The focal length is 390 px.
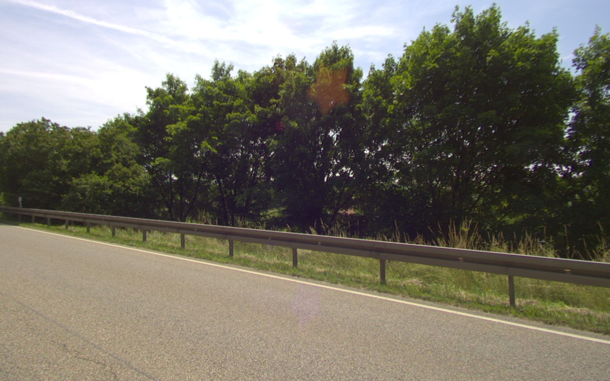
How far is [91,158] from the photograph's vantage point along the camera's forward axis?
21.0 metres

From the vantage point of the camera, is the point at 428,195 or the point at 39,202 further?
the point at 39,202

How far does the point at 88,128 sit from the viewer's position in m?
22.4

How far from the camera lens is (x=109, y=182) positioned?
66.7 ft

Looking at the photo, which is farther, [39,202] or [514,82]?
[39,202]

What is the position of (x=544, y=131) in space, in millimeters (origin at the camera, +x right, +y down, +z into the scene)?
(7190, -1743, 12549)

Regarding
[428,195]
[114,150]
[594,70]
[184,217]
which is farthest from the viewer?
[184,217]

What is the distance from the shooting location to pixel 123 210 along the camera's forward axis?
2044 centimetres

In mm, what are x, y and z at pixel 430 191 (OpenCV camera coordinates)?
(5770, 30, 18928)

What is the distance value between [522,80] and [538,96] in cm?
110

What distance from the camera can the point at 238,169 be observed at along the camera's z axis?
2573cm

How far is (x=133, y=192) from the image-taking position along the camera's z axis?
20550 millimetres

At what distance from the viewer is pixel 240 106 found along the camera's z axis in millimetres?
21727

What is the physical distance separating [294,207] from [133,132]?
46.0 ft

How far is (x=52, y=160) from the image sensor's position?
19.8 metres

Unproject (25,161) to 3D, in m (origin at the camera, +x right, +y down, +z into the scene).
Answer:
(-14.85, -1.48, 19.77)

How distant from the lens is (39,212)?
55.8ft

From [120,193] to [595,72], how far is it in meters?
20.2

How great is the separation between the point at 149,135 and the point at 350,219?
16001 millimetres

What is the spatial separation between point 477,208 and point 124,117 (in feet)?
79.0

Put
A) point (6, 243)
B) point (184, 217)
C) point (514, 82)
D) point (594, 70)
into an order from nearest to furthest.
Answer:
point (6, 243) → point (594, 70) → point (514, 82) → point (184, 217)

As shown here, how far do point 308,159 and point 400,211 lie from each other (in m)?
4.67
